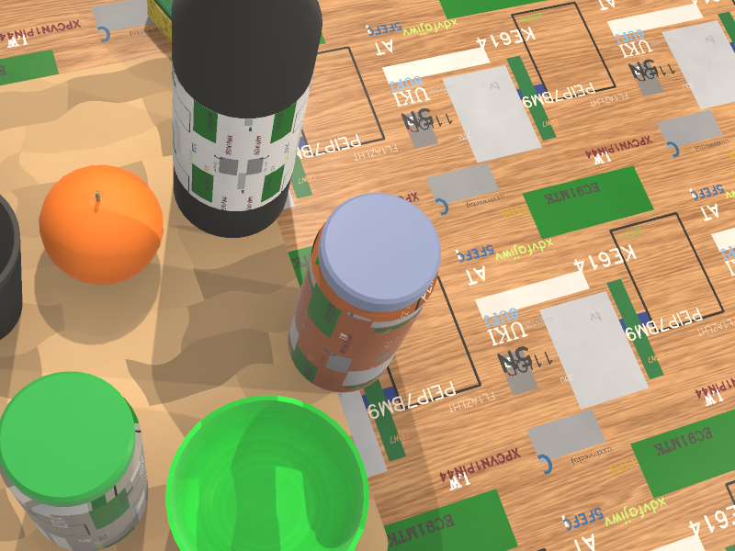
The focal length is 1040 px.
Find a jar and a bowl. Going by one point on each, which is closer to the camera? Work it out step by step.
Jar: pixel (362, 290), depth ≈ 51.5 cm
Bowl: pixel (267, 480), depth ≈ 62.1 cm
Comparison: 51.5 < 62.1
Closer to the camera: jar
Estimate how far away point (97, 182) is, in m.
0.609
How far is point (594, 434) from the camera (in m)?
0.672
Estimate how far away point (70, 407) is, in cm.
48.0
